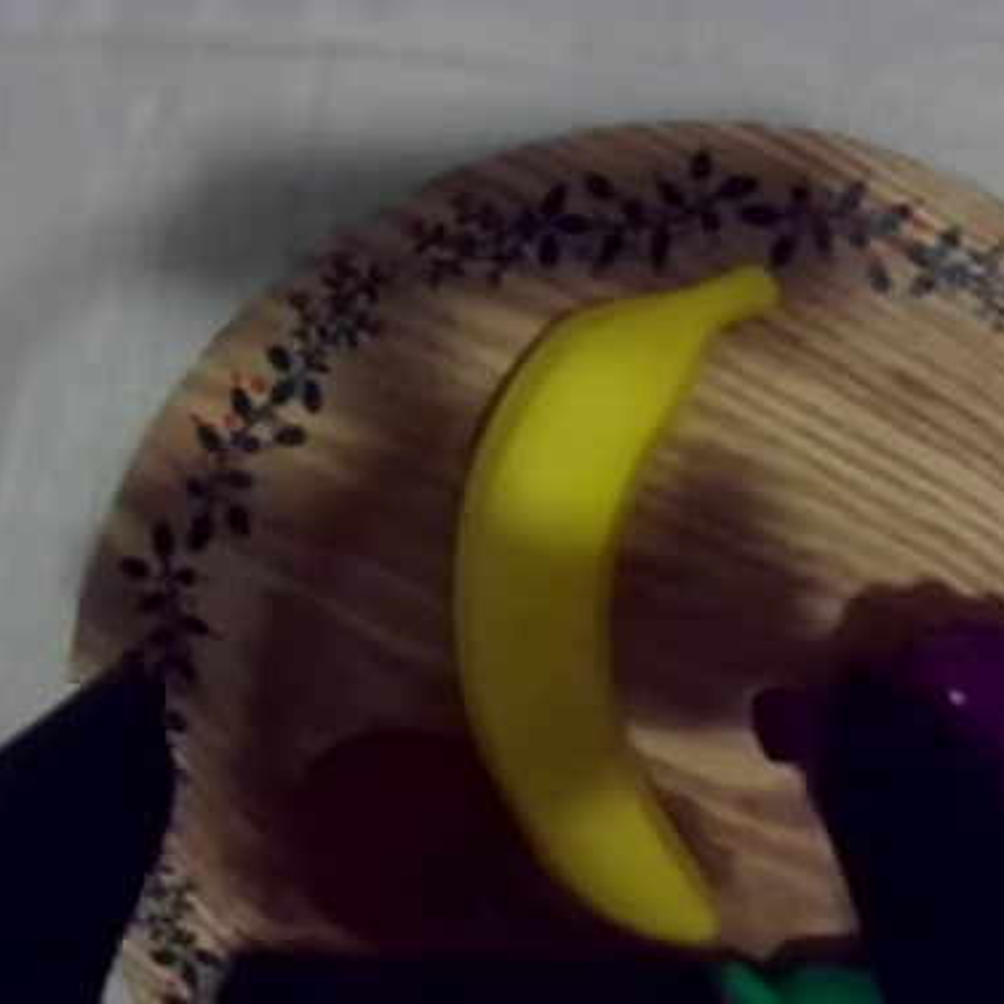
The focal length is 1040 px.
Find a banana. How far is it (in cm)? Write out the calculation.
Location: (559, 588)
Edges: (572, 895), (627, 300)
Size in pixels = √((627 - 572)² + (895 - 300)²) = 598 px
Actual size ≈ 12.5 cm
Depth = focal length · actual size / size in pixels = 1040 · 12.5 / 598 = 21.7 cm
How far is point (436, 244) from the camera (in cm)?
22.6
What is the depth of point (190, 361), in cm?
24.1
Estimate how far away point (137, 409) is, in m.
0.243
